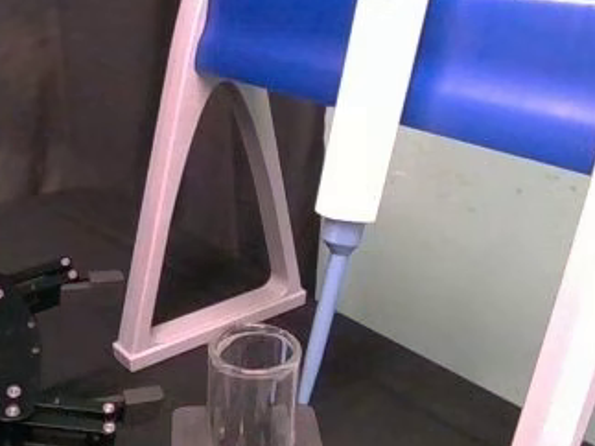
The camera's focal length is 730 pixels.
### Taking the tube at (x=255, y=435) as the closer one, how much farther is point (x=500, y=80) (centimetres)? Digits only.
17.3

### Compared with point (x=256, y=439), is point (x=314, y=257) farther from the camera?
yes

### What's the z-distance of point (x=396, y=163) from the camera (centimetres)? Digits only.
90.9

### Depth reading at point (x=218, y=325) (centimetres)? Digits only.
56.0

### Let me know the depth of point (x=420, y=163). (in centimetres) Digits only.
88.5

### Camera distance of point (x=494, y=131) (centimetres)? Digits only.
31.9

